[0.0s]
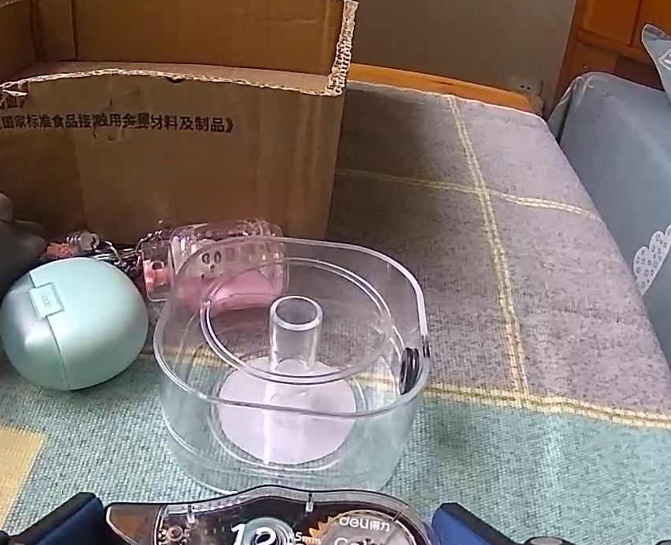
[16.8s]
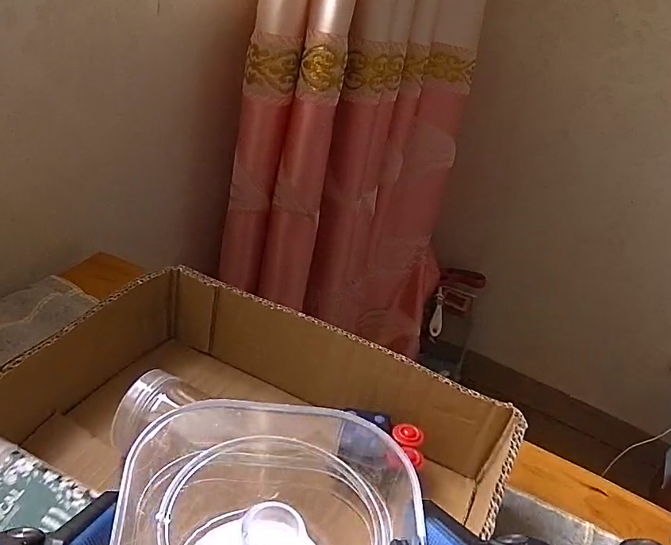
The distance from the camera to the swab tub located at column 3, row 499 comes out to 222 mm.
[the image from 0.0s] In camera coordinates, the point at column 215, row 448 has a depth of 168 mm.
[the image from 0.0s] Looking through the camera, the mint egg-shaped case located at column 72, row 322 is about 175 mm away.
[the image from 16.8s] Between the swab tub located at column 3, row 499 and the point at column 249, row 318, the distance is 203 mm.
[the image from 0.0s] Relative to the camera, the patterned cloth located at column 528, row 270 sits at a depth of 268 mm.
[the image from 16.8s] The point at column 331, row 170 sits 740 mm from the camera.
